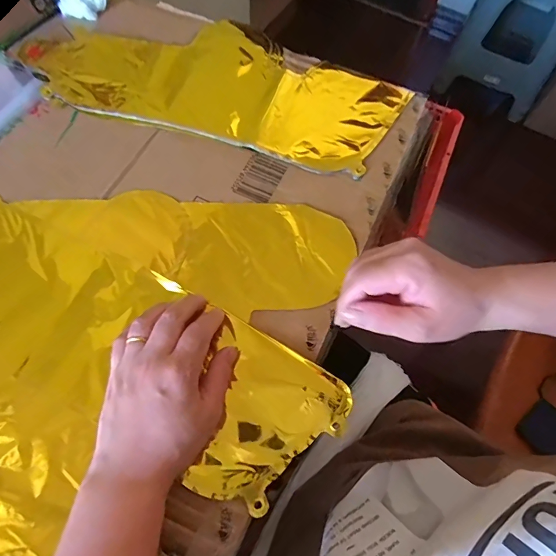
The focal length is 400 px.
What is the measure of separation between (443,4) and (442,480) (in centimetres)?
210.6

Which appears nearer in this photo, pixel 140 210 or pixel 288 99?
pixel 140 210

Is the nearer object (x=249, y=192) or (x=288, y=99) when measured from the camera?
(x=249, y=192)

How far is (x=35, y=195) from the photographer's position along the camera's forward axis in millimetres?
388

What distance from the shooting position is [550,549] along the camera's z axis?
6.99 inches

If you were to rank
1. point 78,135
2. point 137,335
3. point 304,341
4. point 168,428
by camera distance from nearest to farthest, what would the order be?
point 168,428 → point 137,335 → point 304,341 → point 78,135

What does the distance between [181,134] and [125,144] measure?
5.7 centimetres

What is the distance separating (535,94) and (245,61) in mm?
1620

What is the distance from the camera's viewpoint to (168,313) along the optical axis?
299mm

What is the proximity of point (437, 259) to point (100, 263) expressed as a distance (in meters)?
0.279

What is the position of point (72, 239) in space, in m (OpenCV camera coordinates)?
(-0.183, -0.034, 0.359)

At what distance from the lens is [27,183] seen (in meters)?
0.395

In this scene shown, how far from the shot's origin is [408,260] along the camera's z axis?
10.75 inches

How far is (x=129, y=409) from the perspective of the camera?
268 millimetres

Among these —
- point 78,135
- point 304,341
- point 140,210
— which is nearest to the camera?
point 304,341

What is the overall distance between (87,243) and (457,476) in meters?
0.376

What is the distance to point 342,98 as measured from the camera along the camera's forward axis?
1.514 ft

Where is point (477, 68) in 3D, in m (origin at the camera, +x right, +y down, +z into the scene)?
(0.800, -0.837, 1.602)

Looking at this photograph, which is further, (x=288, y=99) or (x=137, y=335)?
(x=288, y=99)

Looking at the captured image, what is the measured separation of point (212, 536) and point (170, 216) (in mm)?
269

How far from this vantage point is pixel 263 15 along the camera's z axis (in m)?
1.811

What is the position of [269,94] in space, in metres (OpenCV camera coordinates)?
(-0.010, -0.208, 0.458)

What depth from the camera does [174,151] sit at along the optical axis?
1.353 feet
